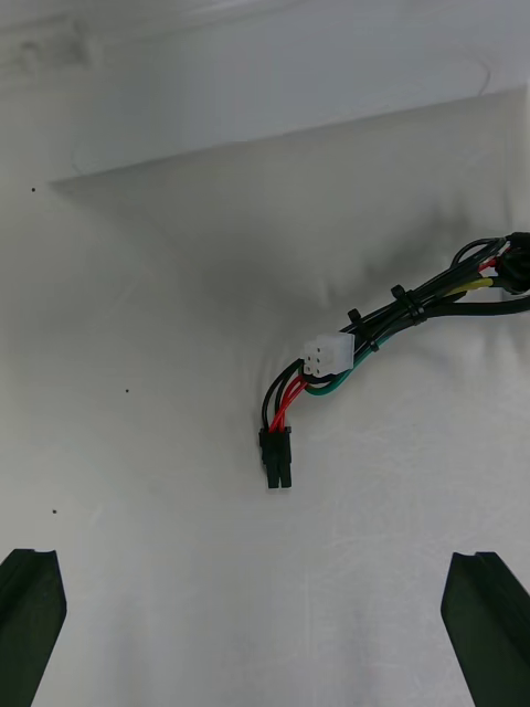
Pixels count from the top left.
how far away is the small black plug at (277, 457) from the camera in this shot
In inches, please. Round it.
8 inches
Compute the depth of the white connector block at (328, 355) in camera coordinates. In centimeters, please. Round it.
16 centimeters
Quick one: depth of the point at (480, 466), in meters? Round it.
0.19 meters
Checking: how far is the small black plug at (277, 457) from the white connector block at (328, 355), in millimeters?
56 millimeters
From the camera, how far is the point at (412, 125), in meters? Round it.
0.20 meters
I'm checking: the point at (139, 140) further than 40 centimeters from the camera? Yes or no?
no
